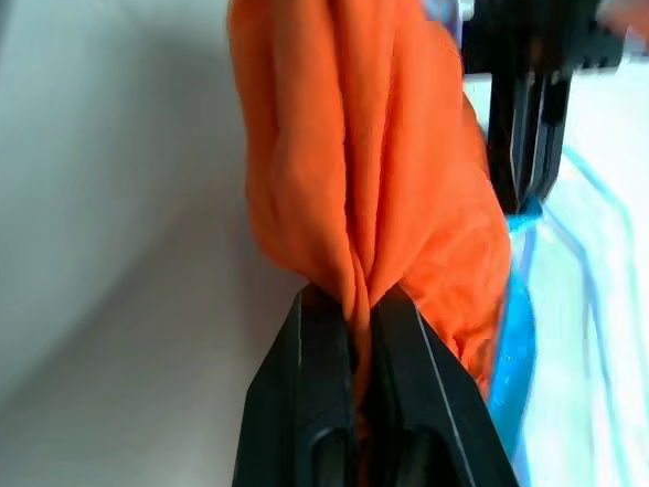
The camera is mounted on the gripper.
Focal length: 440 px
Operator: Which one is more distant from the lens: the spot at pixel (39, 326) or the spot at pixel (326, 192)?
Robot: the spot at pixel (39, 326)
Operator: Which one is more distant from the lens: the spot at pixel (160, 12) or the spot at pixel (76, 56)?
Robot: the spot at pixel (160, 12)
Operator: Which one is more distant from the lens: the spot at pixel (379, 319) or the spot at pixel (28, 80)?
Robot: the spot at pixel (28, 80)
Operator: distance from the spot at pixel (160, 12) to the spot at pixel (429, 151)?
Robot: roughly 0.13 m
